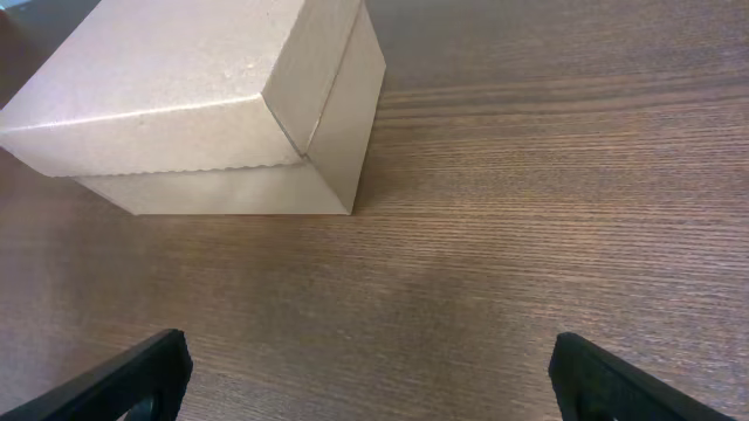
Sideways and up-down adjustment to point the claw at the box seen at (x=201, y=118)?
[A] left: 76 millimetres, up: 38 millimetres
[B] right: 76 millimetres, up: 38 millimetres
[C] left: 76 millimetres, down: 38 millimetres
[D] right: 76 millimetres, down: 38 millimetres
A
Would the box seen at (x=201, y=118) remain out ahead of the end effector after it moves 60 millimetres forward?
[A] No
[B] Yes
B
